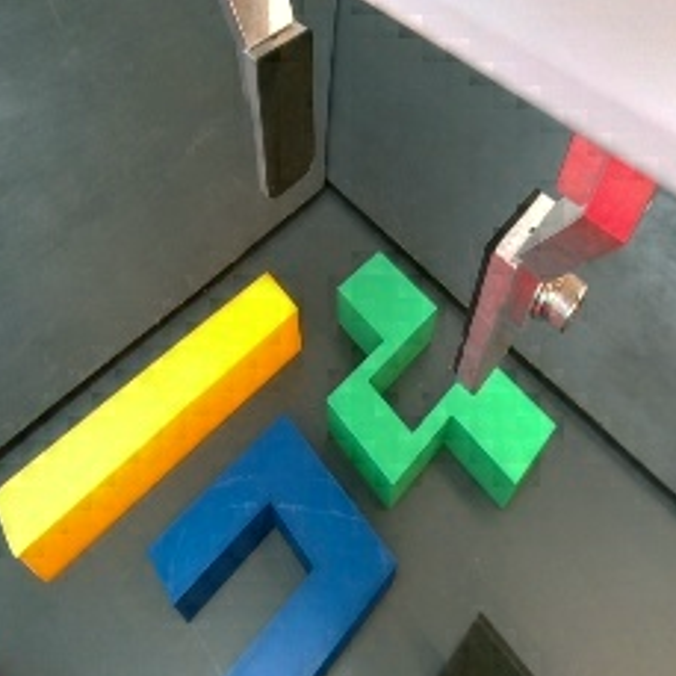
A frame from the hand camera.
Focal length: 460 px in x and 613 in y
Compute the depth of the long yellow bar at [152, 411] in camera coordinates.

28.9 centimetres

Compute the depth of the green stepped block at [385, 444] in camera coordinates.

28.6 centimetres

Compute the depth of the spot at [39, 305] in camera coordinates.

32.1 centimetres

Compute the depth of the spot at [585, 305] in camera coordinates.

32.4 centimetres

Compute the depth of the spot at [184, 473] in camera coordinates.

31.0 centimetres

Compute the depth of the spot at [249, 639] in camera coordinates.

26.2 centimetres

